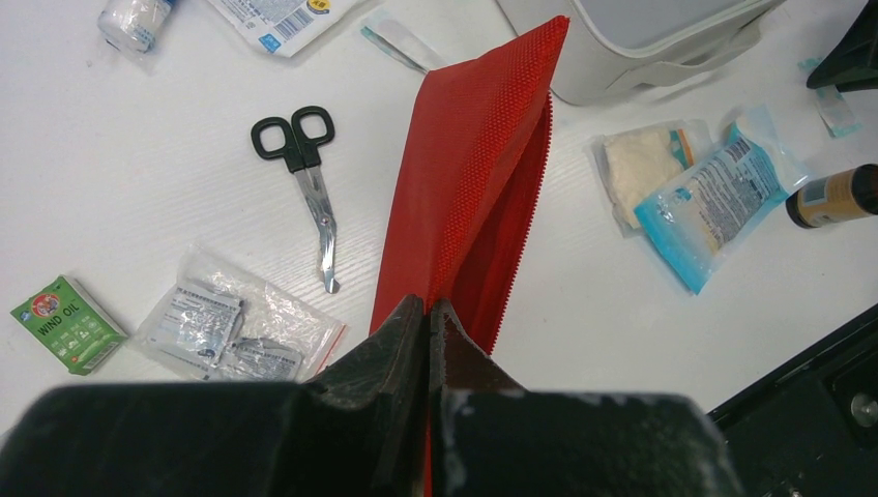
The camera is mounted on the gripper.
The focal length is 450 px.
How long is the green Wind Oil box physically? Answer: around 2.3 in
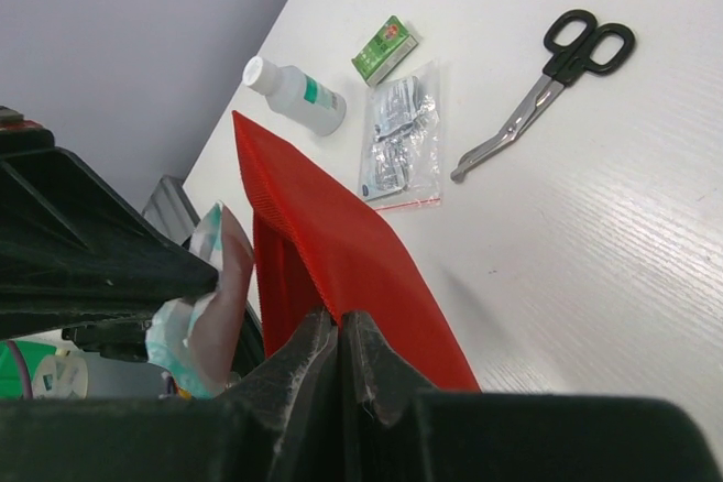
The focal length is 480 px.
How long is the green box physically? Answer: around 2.3 in
